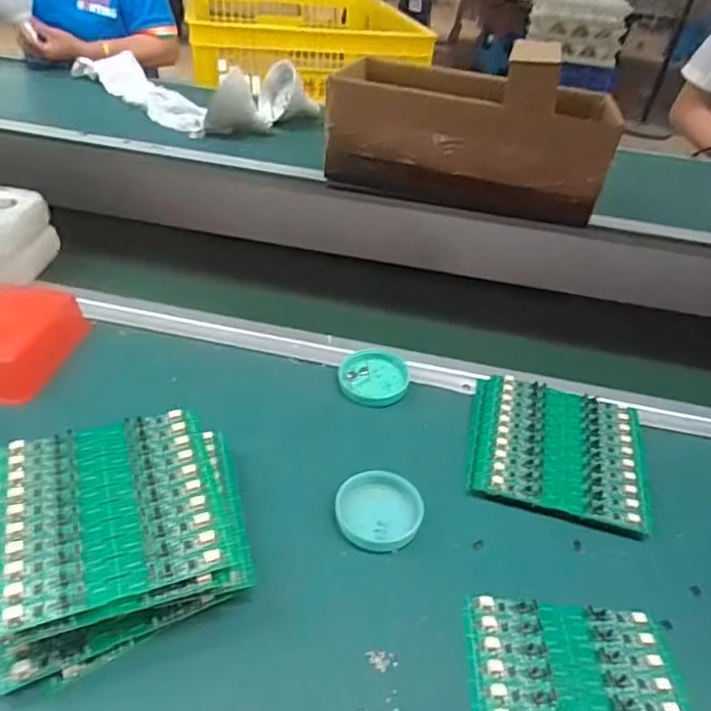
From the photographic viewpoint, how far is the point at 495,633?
0.37 meters

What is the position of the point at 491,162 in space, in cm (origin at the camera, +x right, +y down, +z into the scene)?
(18.8, -26.8, 80.2)

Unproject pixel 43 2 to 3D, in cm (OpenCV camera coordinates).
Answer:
(-70.6, -79.9, 131.2)

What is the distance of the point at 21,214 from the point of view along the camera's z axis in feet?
1.99

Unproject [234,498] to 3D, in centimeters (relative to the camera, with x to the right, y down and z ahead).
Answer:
(-8.8, 10.3, 41.9)

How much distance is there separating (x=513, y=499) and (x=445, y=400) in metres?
0.13

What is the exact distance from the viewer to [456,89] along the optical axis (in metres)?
0.98

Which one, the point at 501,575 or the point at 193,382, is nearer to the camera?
the point at 501,575

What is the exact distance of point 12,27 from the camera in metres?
1.26

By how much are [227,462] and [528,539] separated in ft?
0.77

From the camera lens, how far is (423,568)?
16.37 inches

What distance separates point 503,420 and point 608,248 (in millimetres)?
382

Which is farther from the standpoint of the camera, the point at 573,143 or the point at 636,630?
the point at 573,143

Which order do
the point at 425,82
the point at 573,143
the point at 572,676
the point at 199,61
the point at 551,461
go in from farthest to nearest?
the point at 199,61 > the point at 425,82 > the point at 573,143 > the point at 551,461 > the point at 572,676

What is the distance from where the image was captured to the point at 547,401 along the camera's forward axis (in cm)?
53.2

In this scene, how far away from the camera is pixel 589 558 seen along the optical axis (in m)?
0.43

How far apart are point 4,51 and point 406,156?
1.02m

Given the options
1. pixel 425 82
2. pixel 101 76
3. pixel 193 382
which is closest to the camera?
pixel 193 382

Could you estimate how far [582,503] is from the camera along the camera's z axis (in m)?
0.45

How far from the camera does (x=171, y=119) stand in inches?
42.17

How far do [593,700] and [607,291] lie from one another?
0.55 m

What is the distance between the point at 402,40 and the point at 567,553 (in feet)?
4.53

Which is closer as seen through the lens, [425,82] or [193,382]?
[193,382]
